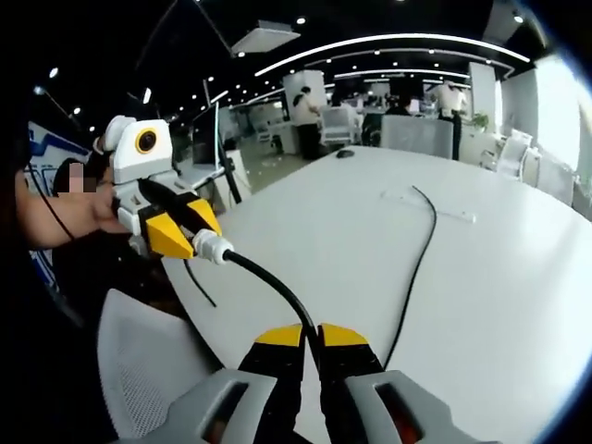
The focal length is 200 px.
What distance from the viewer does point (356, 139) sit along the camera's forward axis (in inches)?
95.95

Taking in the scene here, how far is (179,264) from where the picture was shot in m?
0.47

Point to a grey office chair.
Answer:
(140, 371)

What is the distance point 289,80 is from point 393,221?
582.7 cm

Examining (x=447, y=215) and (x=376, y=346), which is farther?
(x=447, y=215)

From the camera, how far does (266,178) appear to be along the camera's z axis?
318.6 cm

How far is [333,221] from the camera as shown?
20.00 inches

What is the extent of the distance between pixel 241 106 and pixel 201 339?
5.82 m

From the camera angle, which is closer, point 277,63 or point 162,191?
point 162,191

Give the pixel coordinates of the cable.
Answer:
[278,286]

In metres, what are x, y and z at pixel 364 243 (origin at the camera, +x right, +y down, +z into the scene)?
(0.131, 0.030, 0.415)

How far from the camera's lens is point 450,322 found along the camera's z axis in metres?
0.22

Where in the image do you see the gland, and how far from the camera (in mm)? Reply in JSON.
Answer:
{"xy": [211, 246], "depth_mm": 126}

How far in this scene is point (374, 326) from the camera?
259 mm

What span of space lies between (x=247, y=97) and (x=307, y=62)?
2067 millimetres

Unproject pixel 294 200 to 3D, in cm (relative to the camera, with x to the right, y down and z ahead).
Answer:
(-3.4, -9.9, 64.6)

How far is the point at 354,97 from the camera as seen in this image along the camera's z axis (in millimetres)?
2882

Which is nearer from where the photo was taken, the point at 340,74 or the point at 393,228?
the point at 393,228

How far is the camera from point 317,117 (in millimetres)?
3099

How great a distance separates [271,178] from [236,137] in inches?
106.18
